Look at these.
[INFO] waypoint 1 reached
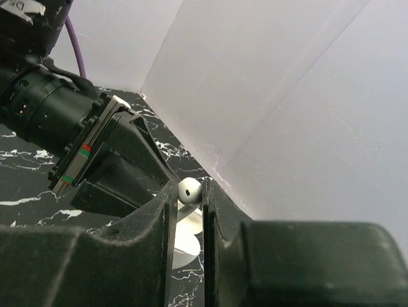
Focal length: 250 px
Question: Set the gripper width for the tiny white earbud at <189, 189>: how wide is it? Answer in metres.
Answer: 0.014 m.

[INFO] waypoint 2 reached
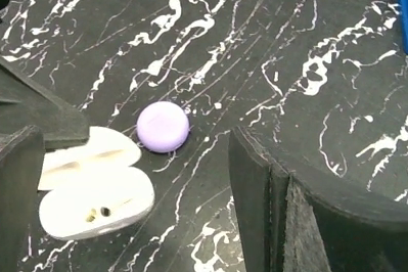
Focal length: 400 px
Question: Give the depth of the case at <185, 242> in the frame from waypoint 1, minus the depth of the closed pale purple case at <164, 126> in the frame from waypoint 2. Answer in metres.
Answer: -0.193 m.

